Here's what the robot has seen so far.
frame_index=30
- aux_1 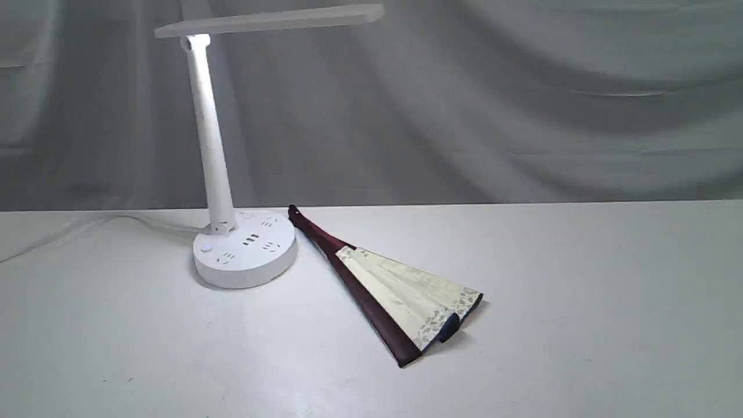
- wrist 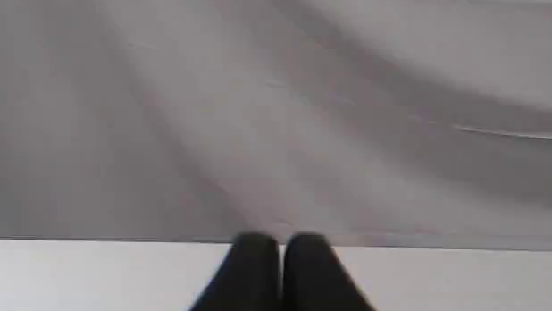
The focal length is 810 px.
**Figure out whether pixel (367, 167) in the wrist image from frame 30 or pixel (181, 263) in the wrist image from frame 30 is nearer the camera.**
Pixel (181, 263) in the wrist image from frame 30 sits closer.

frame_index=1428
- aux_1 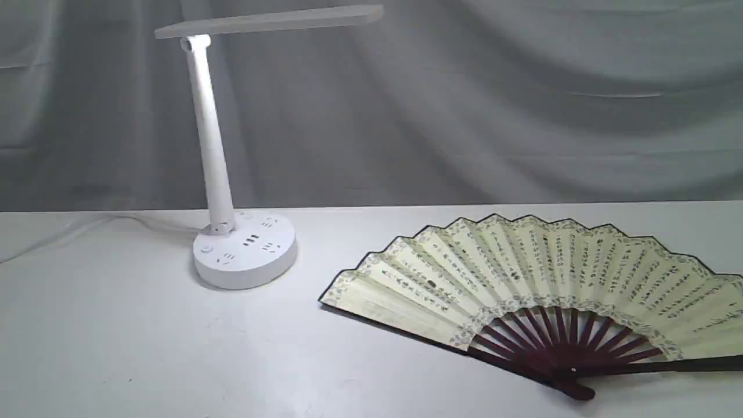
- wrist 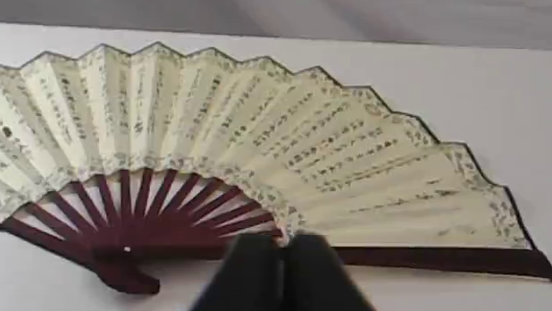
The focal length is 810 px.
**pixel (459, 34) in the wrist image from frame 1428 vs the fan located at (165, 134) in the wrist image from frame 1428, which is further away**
Pixel (459, 34) in the wrist image from frame 1428 is the farther one.

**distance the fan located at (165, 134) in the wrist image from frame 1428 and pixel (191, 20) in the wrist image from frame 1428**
About 1.05 m apart.

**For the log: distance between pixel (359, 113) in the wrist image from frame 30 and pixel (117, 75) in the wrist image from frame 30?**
About 0.45 m apart.

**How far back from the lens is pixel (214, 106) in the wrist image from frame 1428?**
Approximately 0.74 m.

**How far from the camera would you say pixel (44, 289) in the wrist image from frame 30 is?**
It's about 0.63 m away.

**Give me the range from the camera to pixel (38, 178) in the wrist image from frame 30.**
About 1.51 m.

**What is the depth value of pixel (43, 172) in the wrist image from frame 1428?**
0.66 m or so.

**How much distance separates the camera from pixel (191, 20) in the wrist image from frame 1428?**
I'd say 1.72 m.

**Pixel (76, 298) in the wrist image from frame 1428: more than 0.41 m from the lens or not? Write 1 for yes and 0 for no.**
1

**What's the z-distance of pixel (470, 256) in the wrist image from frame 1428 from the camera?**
0.61 m or so.

